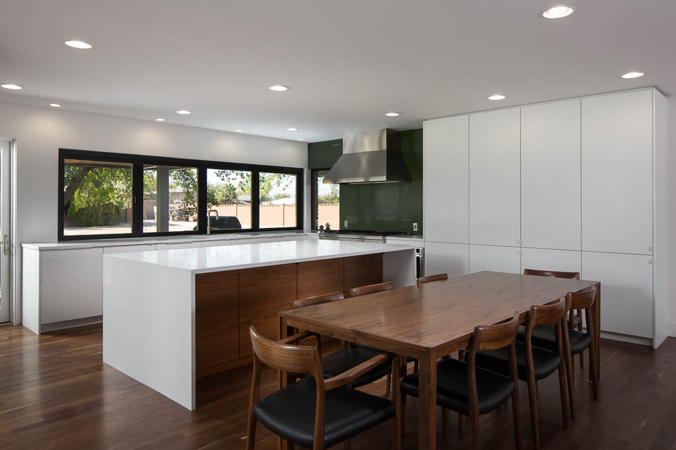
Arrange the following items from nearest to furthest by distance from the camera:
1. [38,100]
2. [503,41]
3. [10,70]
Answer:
[503,41], [10,70], [38,100]

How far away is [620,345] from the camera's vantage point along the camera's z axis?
4.25 meters

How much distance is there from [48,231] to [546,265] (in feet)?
17.7

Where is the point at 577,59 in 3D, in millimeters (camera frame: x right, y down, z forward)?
(1741, -1206, 3336)

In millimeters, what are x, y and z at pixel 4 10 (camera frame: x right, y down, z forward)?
(-1839, -1184, 2513)

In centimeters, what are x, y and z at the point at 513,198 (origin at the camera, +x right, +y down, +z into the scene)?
(190, -29, 496)

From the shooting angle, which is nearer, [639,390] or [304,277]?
[639,390]

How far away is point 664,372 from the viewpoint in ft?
11.5

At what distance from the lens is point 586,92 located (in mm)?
4314

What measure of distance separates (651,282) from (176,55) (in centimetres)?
442

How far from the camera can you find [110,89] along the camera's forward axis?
421 centimetres

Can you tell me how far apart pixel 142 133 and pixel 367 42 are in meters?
3.86

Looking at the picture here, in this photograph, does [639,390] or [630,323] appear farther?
[630,323]

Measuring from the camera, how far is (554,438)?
8.10 feet

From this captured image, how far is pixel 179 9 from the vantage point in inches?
98.4

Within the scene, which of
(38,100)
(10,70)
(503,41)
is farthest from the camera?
(38,100)

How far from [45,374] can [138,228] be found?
2652mm

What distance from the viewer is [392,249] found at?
446cm

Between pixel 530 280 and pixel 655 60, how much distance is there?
1849 mm

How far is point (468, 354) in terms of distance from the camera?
1991mm

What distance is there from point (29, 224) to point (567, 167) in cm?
568

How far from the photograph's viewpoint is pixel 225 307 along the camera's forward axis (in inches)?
135
